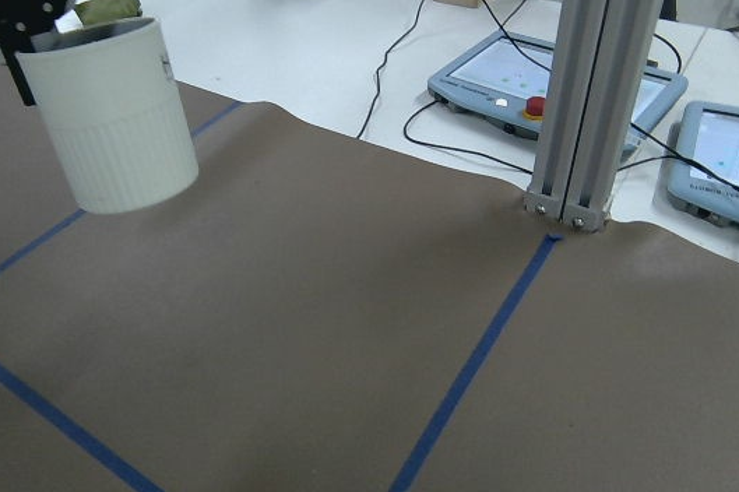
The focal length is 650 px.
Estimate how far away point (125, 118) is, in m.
0.40
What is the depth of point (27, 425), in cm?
44.9
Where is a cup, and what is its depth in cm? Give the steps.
Pixel: (115, 129)
Opposite edges: (49, 136), (180, 98)
Size in the image = √((180 − 49)² + (136 − 98)²) = 136 px
True size ≈ 8.5 cm
Distance = focal length × true size / size in the image = 650 × 8.5 / 136 = 40.6 cm
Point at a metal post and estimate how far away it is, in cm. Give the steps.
Pixel: (601, 45)
Opposite edges: (558, 35), (646, 56)
Size in the image = √((646 − 558)² + (56 − 35)²) = 90 px
True size ≈ 6.2 cm
Distance = focal length × true size / size in the image = 650 × 6.2 / 90 = 44.8 cm
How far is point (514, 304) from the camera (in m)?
0.51
